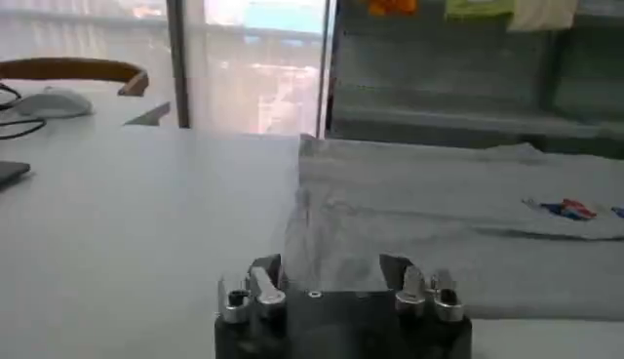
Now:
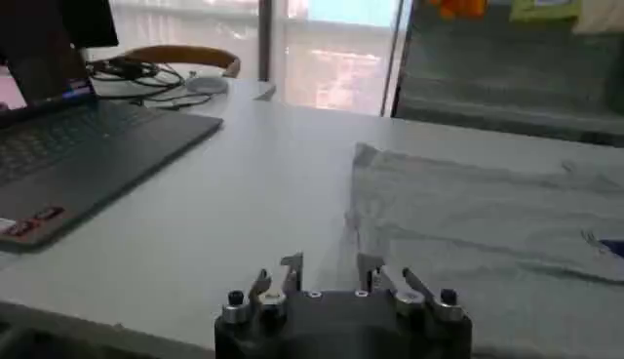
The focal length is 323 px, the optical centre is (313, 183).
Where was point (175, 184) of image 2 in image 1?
out of view
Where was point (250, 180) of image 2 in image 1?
out of view
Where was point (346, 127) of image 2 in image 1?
[250, 158]
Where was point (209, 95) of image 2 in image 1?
[44, 121]
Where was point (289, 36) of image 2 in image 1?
[209, 45]
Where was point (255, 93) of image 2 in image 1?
[131, 113]
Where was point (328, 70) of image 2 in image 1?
[259, 82]
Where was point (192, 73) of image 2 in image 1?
[45, 89]
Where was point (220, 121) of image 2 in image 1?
[21, 167]
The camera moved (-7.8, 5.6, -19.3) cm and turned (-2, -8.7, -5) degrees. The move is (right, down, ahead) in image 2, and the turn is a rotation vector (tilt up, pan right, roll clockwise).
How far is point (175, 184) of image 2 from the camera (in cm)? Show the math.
Match in image 1: out of view, so can't triangulate
Depth ≈ 37.2 cm
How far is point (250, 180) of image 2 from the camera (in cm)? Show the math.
Match in image 1: out of view, so can't triangulate
Depth ≈ 39.7 cm
